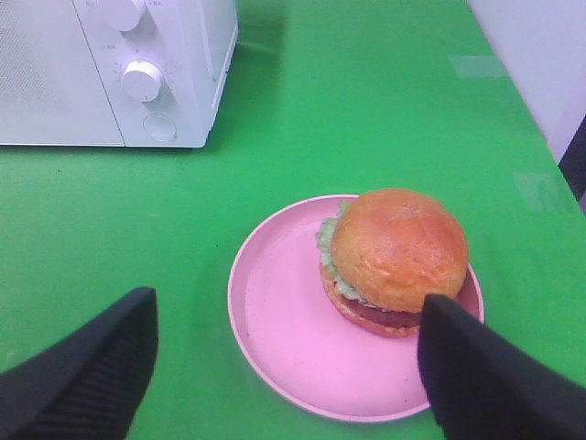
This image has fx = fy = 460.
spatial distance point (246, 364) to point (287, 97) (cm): 36.5
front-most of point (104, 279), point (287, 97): point (104, 279)
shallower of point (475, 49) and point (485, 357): point (485, 357)
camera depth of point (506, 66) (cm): 64.8
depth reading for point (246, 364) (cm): 35.7
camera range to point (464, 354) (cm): 9.7
